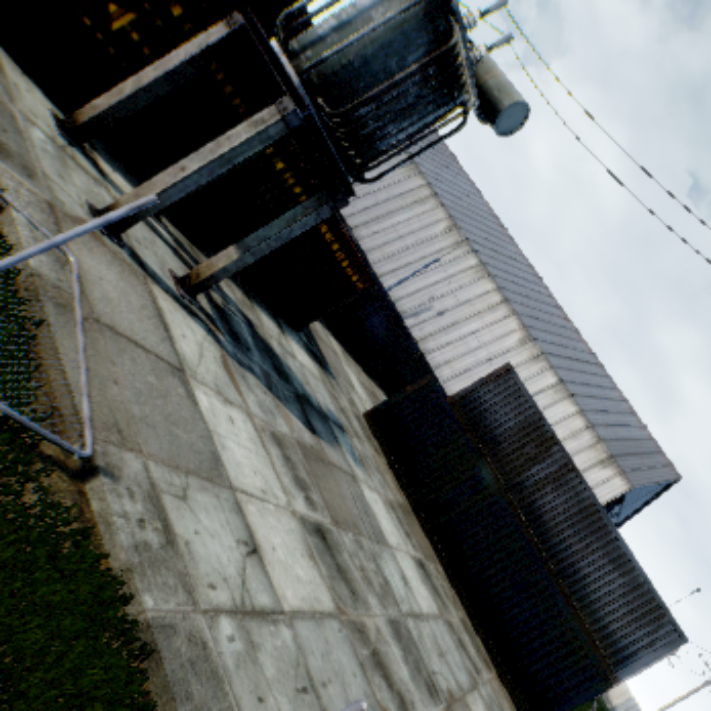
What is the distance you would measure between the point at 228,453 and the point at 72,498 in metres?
3.73

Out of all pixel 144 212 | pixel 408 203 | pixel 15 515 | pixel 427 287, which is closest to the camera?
pixel 15 515

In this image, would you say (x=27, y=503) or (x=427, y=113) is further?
(x=427, y=113)

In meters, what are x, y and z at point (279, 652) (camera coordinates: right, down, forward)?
(-0.88, 3.54, 7.69)

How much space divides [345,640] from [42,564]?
225 inches

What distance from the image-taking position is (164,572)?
6.58 m

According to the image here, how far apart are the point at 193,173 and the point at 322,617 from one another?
697 centimetres

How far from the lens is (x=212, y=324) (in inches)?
522

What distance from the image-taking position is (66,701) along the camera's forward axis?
4688 millimetres

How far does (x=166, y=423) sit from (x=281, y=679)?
136 inches

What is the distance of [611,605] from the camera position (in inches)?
850

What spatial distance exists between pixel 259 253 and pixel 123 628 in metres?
8.11

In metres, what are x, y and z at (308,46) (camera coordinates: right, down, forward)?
(-0.66, -4.82, 10.95)

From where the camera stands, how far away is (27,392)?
637cm

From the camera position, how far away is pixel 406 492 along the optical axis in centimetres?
2304

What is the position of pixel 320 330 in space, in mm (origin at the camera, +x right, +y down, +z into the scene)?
(-1280, -925, 27338)

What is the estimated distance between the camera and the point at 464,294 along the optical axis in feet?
183

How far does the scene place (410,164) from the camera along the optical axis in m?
63.2

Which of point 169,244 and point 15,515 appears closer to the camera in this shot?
point 15,515

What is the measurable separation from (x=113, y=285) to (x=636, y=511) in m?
63.6

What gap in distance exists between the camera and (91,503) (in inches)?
258

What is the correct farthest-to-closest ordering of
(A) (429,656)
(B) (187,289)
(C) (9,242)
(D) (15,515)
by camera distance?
(A) (429,656) > (B) (187,289) > (C) (9,242) > (D) (15,515)

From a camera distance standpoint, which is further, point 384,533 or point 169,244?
point 384,533
